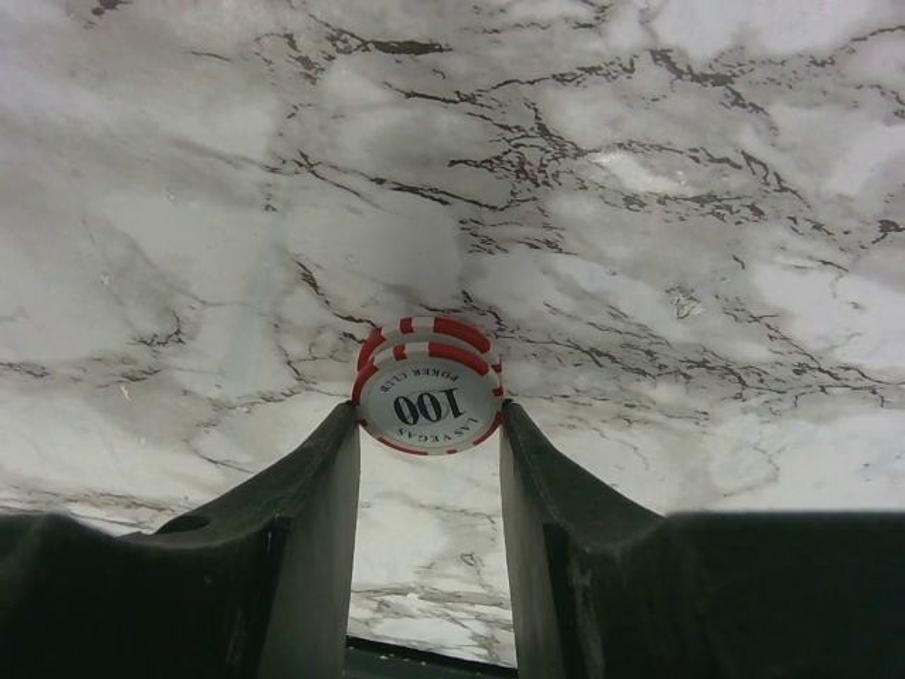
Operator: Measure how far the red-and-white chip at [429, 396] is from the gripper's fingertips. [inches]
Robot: 0.5 inches
